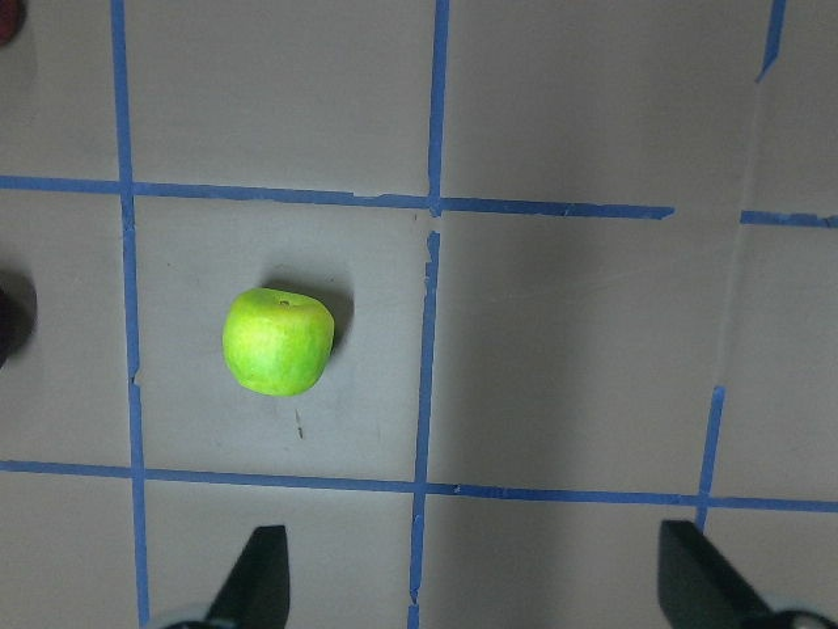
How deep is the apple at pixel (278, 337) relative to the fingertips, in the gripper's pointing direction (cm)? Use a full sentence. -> Looking down the gripper's axis, the fingertips are behind the apple at pixel (278, 337) by 25.8 cm.
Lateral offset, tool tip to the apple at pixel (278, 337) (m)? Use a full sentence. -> The TCP must translate sideways to align with the apple at pixel (278, 337), by 0.113 m left.
